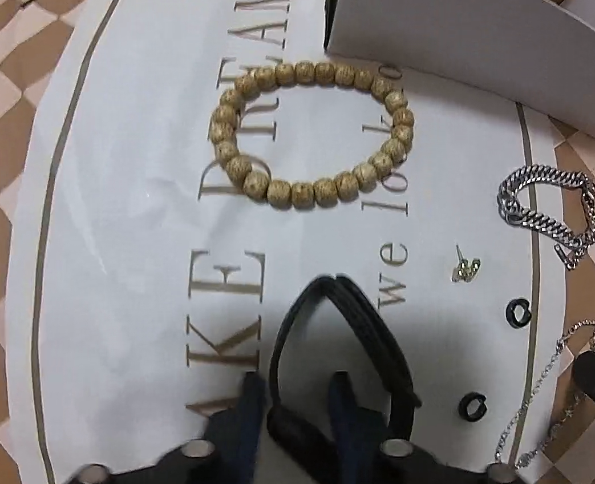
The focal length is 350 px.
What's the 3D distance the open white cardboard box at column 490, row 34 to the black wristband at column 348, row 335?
5.5in

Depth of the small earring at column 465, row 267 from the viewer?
5.2in

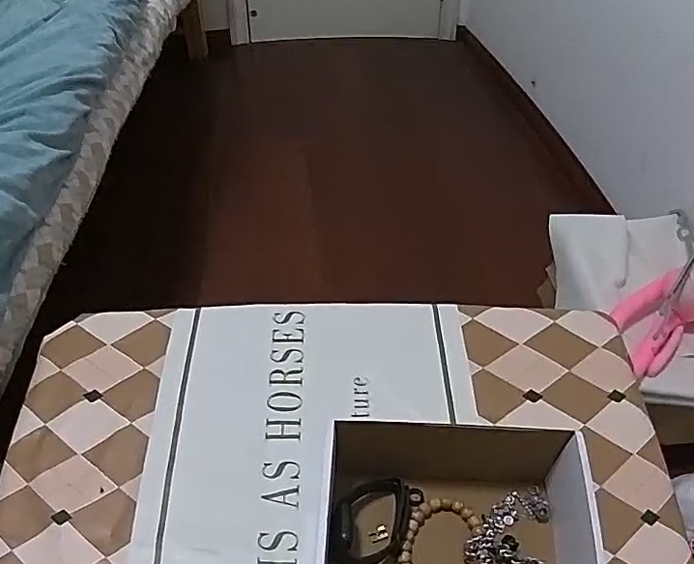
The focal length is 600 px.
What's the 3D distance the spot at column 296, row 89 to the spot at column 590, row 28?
39.4in

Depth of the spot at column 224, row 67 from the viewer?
84.8in

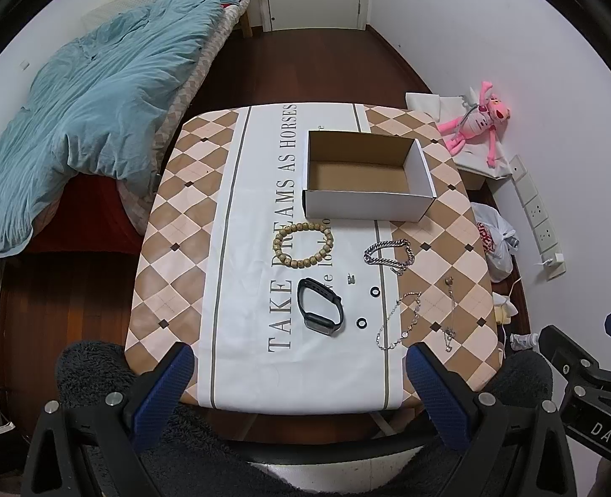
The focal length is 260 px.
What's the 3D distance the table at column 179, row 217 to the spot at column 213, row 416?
23.4in

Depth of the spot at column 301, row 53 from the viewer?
57.9in

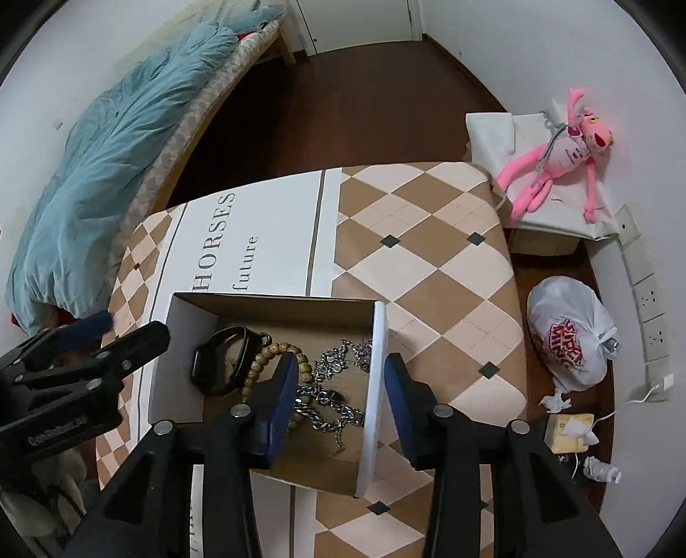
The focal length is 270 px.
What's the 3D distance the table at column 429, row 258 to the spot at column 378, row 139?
35.7in

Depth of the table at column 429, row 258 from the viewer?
9.1in

